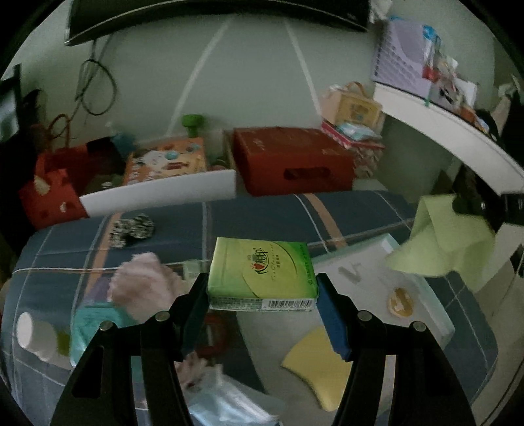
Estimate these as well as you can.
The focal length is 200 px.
the green tissue pack width estimate:
62 millimeters.
